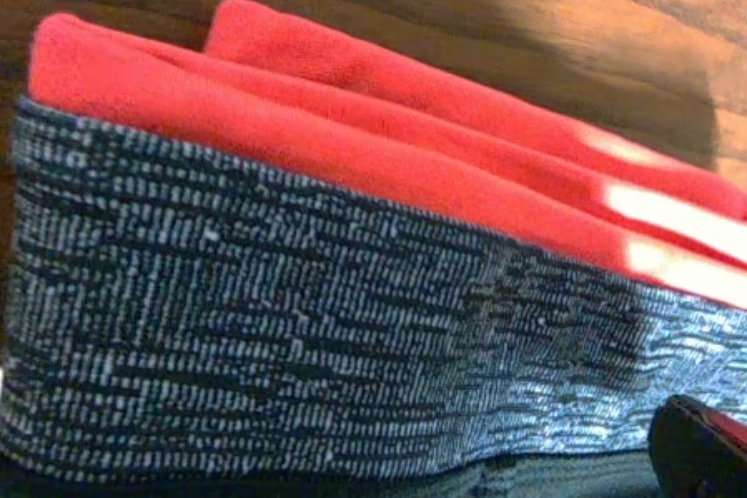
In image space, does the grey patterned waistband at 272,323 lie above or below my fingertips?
above
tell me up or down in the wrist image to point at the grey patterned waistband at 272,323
up
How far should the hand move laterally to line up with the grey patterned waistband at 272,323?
left 1.8 cm
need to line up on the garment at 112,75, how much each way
left 3.3 cm / up 6.1 cm
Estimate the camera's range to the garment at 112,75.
6.1 cm
